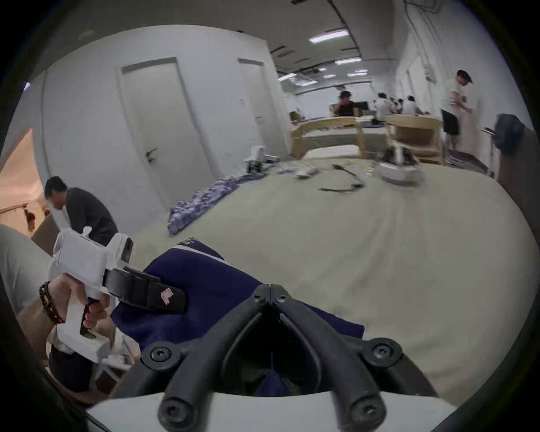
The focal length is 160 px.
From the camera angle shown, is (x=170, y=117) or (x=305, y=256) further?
(x=170, y=117)

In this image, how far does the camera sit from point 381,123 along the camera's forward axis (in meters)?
3.157

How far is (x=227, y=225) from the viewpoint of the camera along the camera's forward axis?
583 millimetres

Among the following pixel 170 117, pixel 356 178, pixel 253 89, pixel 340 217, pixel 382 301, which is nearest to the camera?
pixel 382 301

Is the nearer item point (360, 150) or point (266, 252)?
point (266, 252)

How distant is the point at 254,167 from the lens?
1033 millimetres

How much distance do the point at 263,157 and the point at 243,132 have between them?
5.695 feet

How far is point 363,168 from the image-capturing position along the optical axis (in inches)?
27.90

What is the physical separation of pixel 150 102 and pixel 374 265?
96.48 inches

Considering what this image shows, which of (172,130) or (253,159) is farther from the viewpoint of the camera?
(172,130)

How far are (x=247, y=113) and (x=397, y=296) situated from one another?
3.013 m

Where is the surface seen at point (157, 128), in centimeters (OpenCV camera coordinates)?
(-135.9, -107.0, 143.6)

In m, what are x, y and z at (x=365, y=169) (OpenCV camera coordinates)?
(0.481, -0.238, 0.696)

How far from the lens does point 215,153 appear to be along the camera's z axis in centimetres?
208.8

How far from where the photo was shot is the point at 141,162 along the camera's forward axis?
1.370 m

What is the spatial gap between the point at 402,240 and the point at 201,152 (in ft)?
7.646

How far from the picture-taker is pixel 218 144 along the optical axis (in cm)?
210.2

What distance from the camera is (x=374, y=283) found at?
24.5cm

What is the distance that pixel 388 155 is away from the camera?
1.880ft

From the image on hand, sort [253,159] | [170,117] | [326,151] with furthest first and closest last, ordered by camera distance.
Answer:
[170,117], [326,151], [253,159]

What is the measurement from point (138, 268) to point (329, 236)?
0.722m

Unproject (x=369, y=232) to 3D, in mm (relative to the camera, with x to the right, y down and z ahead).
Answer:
(253, 40, 354)

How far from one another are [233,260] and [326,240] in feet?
0.810
